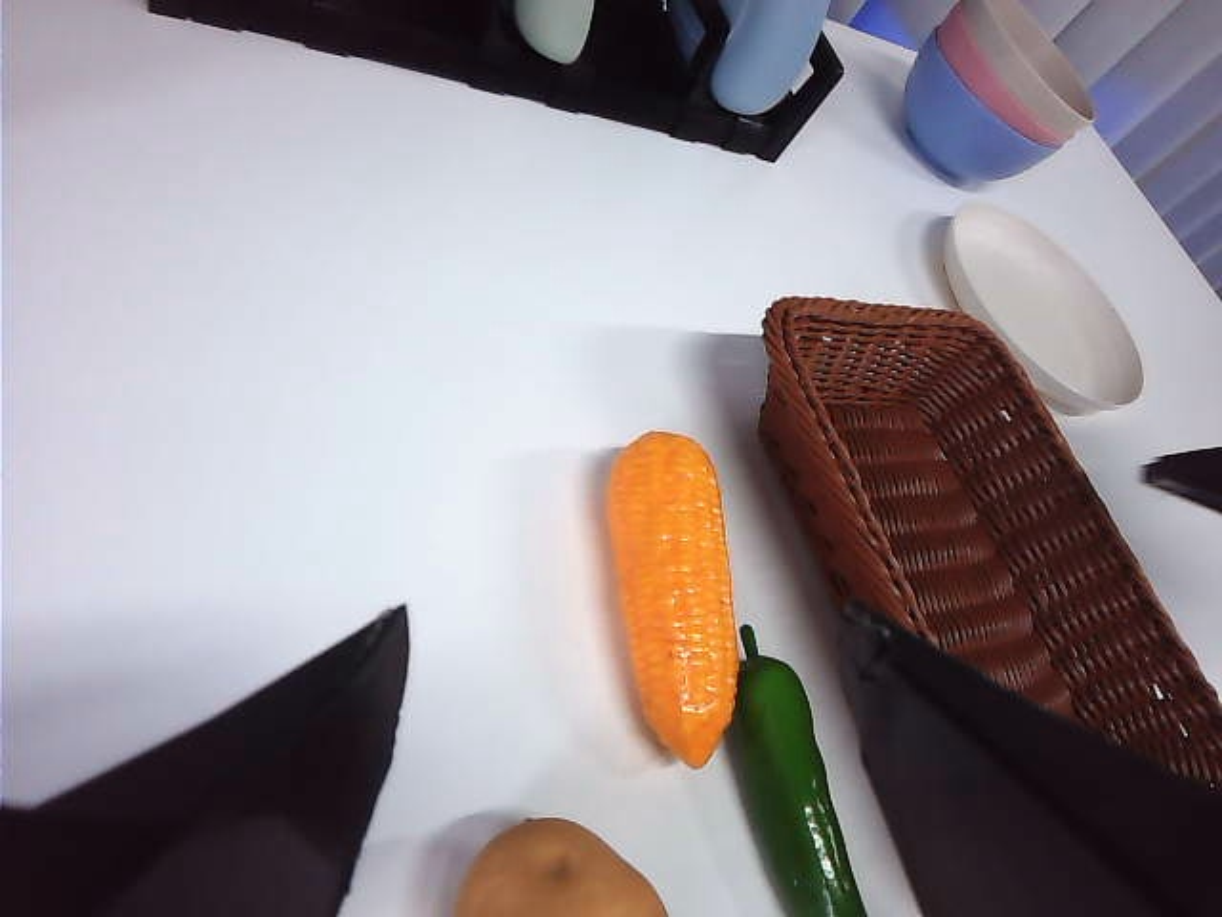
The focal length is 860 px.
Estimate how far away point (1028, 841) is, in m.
0.083
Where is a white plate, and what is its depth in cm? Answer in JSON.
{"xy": [1041, 306], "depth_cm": 68.8}
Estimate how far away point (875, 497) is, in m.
0.444
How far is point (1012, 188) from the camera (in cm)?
79.3
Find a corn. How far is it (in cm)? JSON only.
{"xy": [674, 591], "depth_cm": 32.0}
